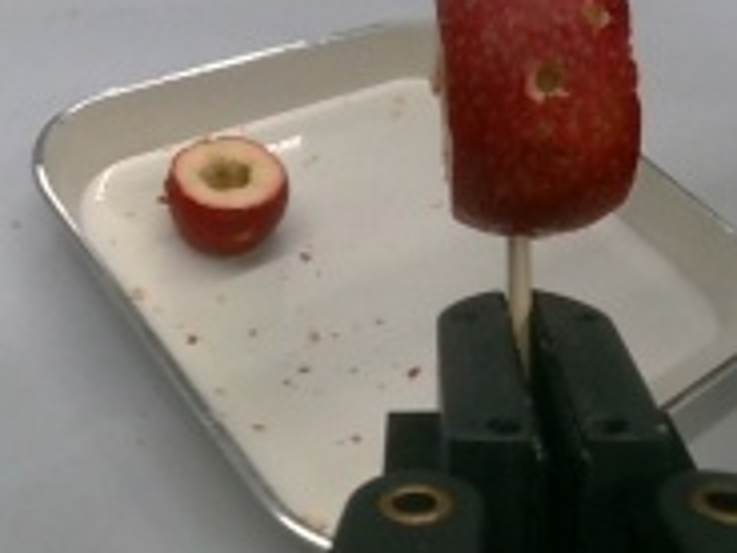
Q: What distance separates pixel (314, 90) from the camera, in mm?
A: 267 mm or so.
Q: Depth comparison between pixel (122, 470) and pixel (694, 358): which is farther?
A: Looks like pixel (694, 358).
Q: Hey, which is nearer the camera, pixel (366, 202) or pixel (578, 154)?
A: Pixel (578, 154) is closer.
